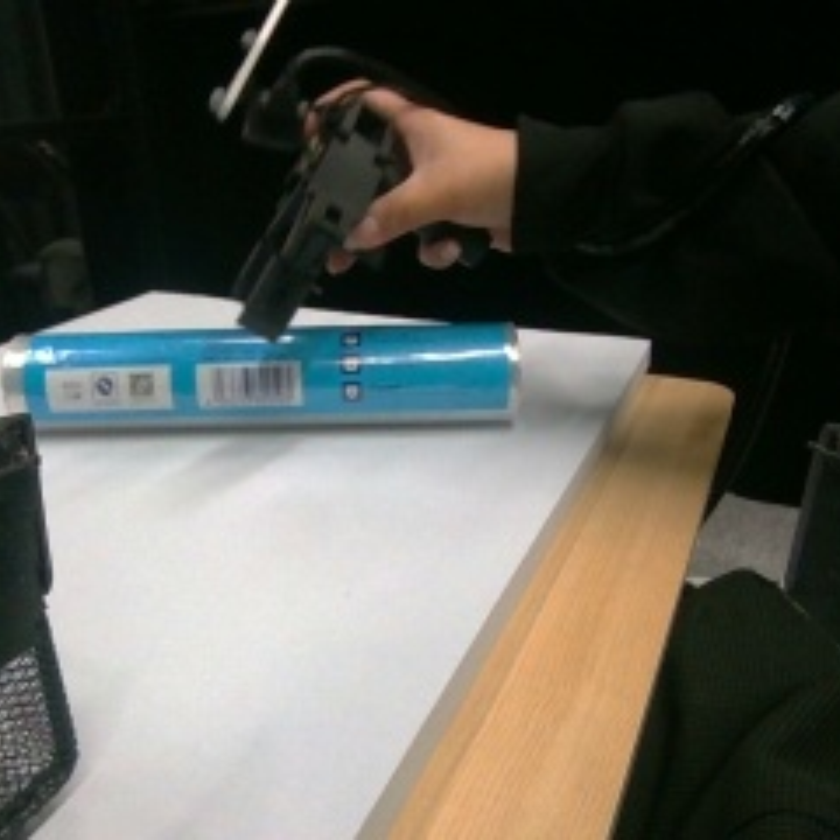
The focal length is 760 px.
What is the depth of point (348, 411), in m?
0.45
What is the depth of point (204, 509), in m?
0.38
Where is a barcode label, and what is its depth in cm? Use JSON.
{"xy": [236, 386], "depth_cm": 44.2}
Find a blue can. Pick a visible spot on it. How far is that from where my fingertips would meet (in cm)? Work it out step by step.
Where the fingertips would meet: pixel (411, 470), depth ≈ 11.4 cm
Blue can: pixel (386, 372), depth ≈ 43.5 cm
Forward = object depth - fingertip depth = 43.5 - 11.4 = 32.1 cm
Right of the fingertips ≈ 1.3 cm
Down from the fingertips ≈ -3.5 cm
Straight-line distance = sqrt(forward^2 + right^2 + down^2) = sqrt(32.1^2 + 1.3^2 + (-3.5)^2) = 32.3 cm
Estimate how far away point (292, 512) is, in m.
0.37
